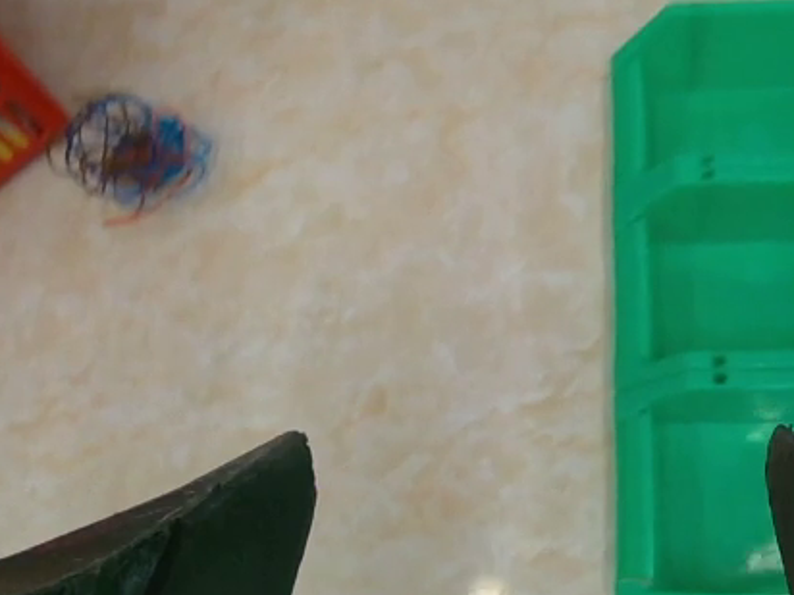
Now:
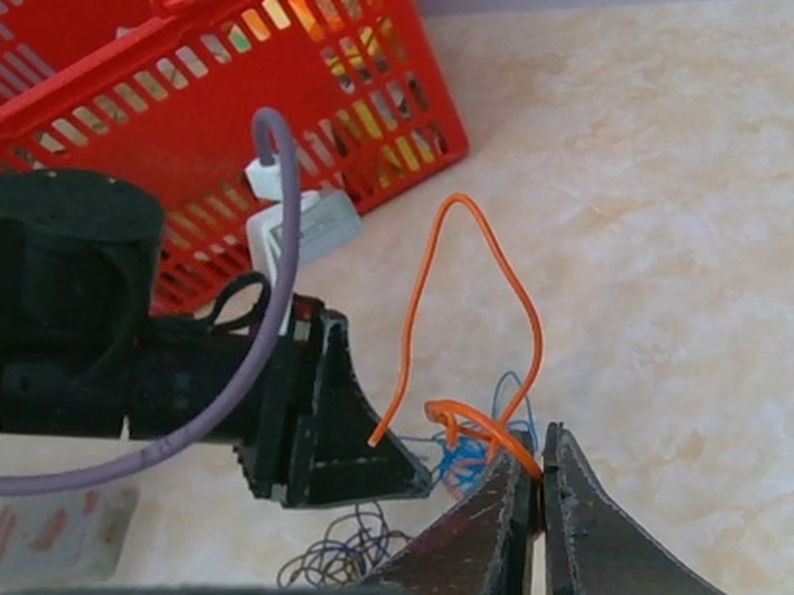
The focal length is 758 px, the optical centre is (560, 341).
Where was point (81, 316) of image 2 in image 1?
moved
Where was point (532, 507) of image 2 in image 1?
on the gripper
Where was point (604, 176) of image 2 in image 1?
[234, 136]
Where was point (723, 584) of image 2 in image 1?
[427, 520]
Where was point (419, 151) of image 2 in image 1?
[5, 136]
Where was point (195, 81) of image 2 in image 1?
out of view
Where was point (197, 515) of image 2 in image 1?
out of view
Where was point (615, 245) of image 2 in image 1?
[262, 211]
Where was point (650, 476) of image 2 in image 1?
[343, 439]
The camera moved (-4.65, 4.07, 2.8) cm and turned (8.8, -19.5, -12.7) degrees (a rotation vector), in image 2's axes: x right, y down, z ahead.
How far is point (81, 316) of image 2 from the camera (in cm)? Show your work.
Match in image 1: it moved, so can't triangulate
Depth ≈ 29.3 cm
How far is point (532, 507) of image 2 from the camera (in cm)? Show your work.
Match in image 1: it moves with the camera, so can't triangulate
Depth ≈ 10.7 cm
